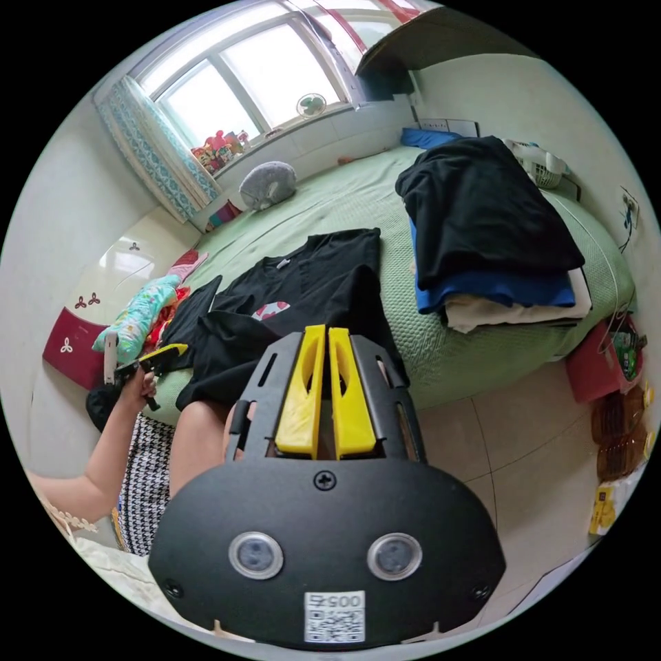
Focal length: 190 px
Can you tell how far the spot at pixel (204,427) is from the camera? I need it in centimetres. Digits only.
27.6
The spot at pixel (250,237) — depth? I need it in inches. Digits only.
32.0
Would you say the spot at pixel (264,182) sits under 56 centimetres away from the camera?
no
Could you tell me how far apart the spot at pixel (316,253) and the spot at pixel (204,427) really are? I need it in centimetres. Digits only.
44.7
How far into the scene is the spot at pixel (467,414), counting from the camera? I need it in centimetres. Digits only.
51.9
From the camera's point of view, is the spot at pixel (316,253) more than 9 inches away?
yes
